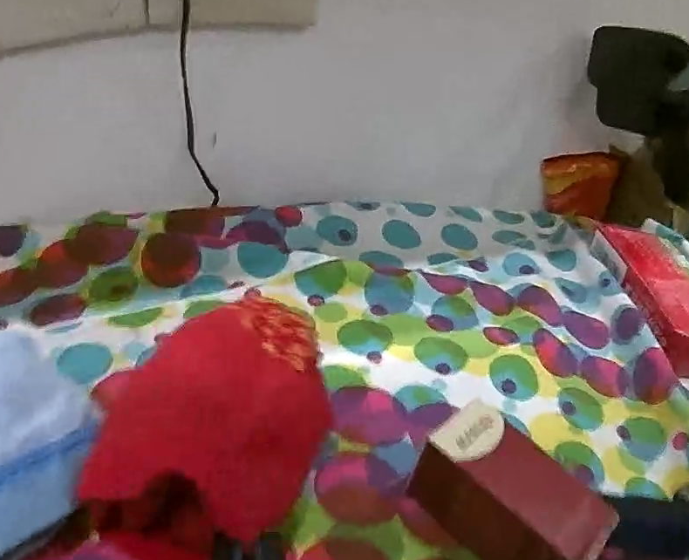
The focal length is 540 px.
How distant is pixel (244, 311) from pixel (356, 126)? Answer in inches. Number only. Answer: 7.1
the depth at the light blue sock at (3, 429)? Answer in inches. Number only. Answer: 4.7
Give the depth of the red sock at (208, 420) relative to the camera. Answer in inches. Number only. Answer: 4.9
Which has the lower depth value, pixel (628, 203) or pixel (540, 26)? Answer: pixel (540, 26)
Would pixel (500, 171) be farther from the viewpoint than pixel (417, 32)? Answer: Yes.
Please tell me the depth of pixel (356, 126) as seen from the camera. Answer in inches. Number only. Answer: 12.0
pixel (244, 311) vs pixel (474, 258), which is further away Answer: pixel (474, 258)
